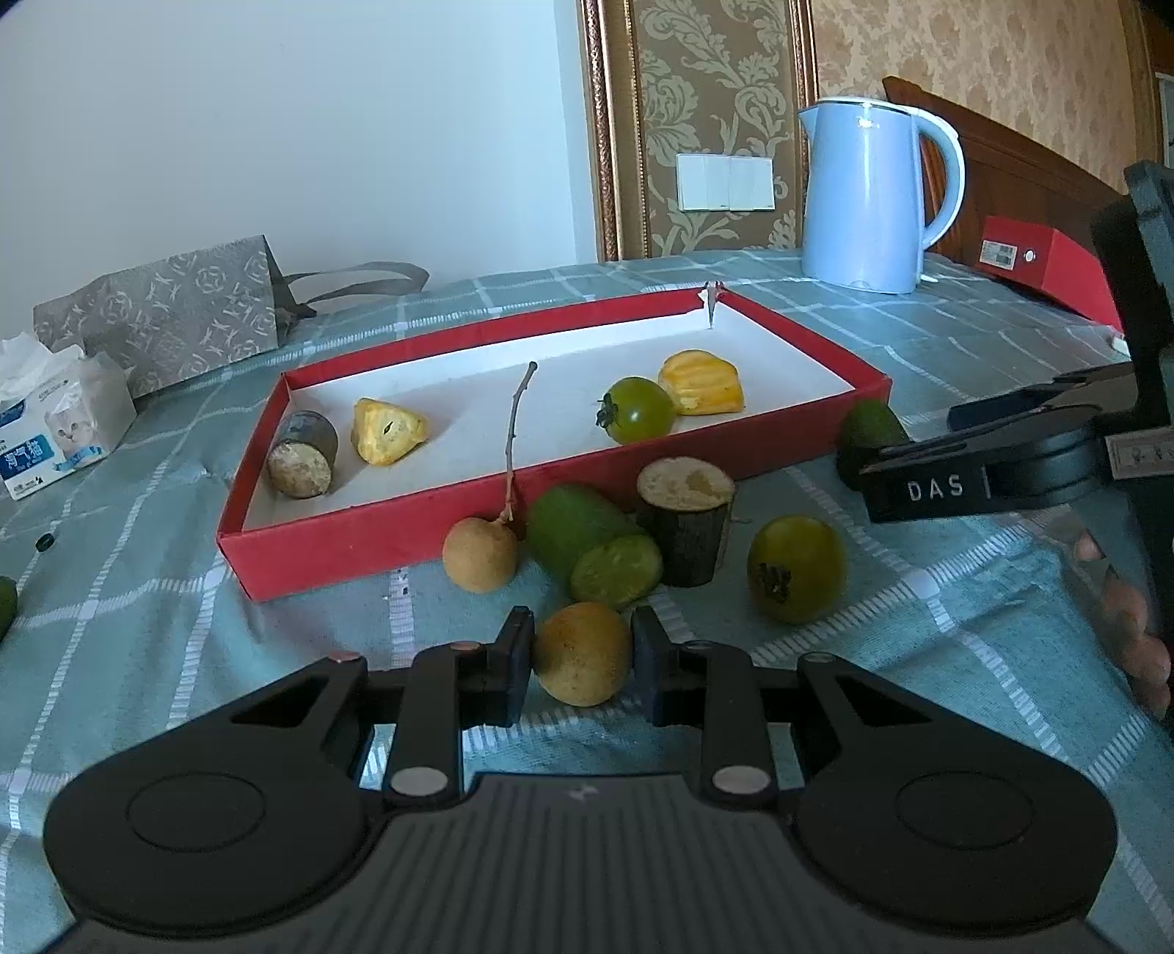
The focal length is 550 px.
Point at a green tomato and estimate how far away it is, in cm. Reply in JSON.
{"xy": [637, 409], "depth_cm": 25.2}
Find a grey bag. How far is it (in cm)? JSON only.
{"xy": [173, 319], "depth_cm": 40.8}
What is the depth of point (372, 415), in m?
0.25
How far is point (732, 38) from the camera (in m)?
0.61
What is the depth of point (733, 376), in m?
0.29
